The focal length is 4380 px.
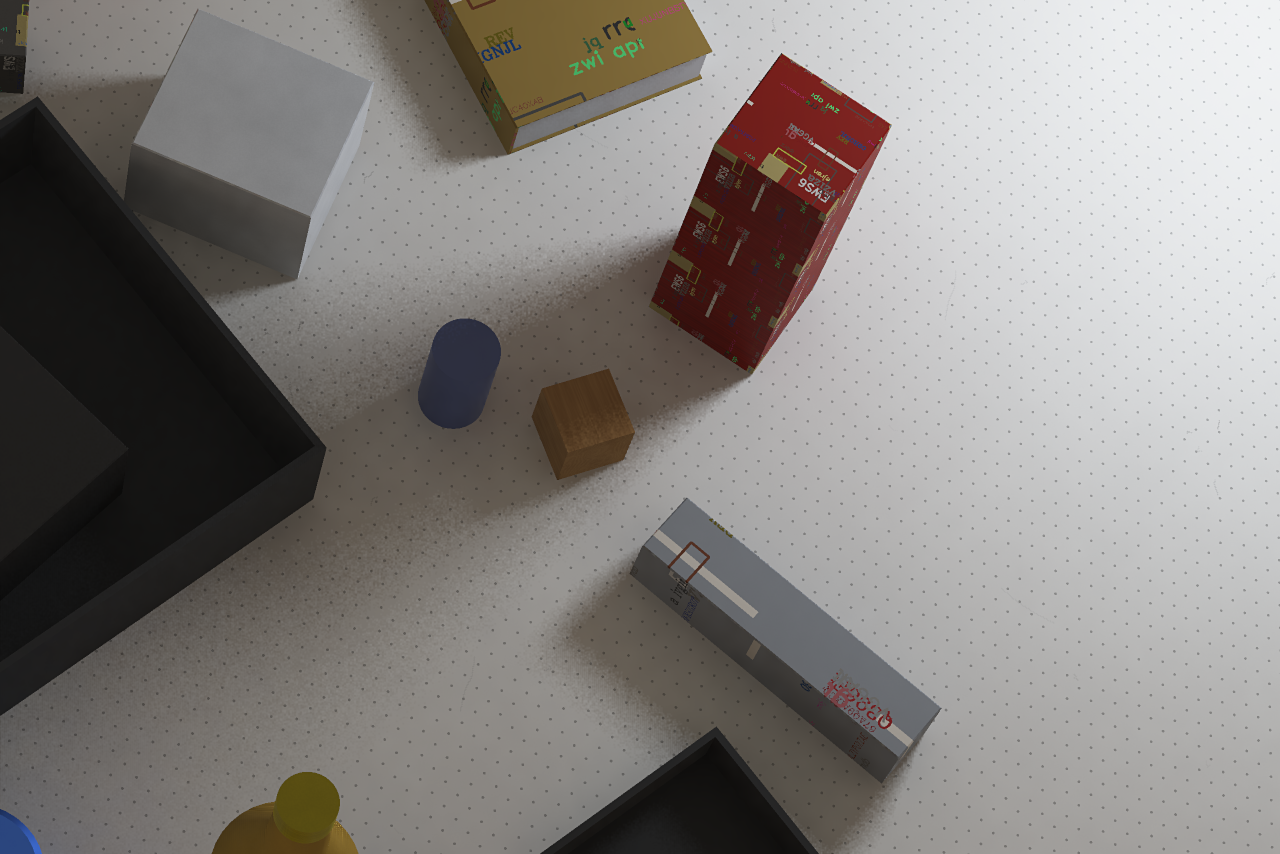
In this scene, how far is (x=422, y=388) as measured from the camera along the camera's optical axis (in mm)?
2462

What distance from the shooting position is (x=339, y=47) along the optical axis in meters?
2.558

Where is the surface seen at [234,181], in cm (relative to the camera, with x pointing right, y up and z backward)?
(-22.4, 13.6, -242.2)

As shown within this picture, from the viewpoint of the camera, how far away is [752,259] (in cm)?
241.1

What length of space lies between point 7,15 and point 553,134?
32.3cm

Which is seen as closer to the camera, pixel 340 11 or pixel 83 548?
pixel 83 548

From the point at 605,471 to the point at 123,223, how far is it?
12.01 inches

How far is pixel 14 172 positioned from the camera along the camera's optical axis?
2.487 m

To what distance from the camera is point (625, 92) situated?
2.556m

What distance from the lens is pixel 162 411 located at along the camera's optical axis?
2448 mm

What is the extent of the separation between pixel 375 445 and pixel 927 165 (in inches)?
15.01

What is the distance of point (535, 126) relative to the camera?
253.6 cm

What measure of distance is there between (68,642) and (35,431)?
0.381 feet

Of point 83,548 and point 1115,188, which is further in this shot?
point 1115,188

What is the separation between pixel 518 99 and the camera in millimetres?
2525

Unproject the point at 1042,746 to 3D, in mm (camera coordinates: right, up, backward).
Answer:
(226, -179, -2460)
